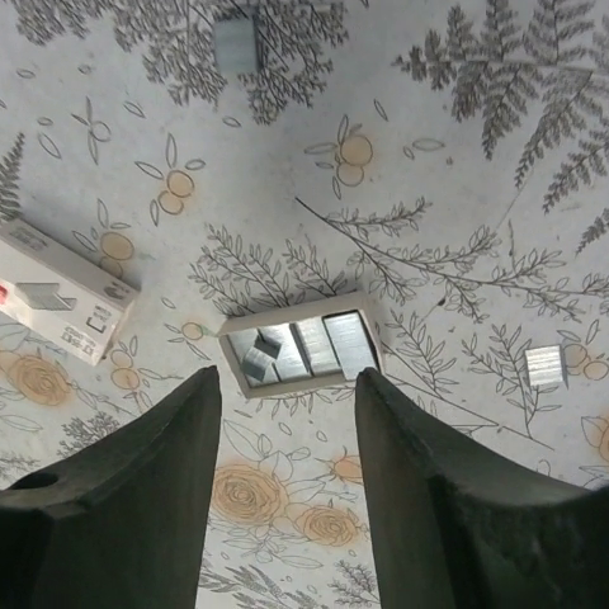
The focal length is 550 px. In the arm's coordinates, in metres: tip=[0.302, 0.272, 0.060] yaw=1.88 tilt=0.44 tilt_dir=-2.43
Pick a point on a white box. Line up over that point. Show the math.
White box: pixel (39, 282)
Spot straight below the gripper: (316, 290)
Error right in the image ≈ -0.099 m
Error up in the image ≈ 0.004 m
Image right, in the arm's axes = (cos(yaw), sin(yaw)) = (cos(1.88), sin(1.88)) = (-0.304, 0.953)
Image up, in the arm's axes = (-sin(yaw), cos(yaw)) = (-0.953, -0.304)
Move = error right * image right + error up * image up = -0.099 * (-0.304, 0.953) + 0.004 * (-0.953, -0.304) = (0.026, -0.096) m
Target = tip + move = (0.302, 0.272) + (0.026, -0.096) = (0.328, 0.176) m
Length of the move = sqrt(0.026^2 + (-0.096)^2) = 0.099 m
Lined up before the move (within 0.02 m)? 0.099 >= 0.02, so no
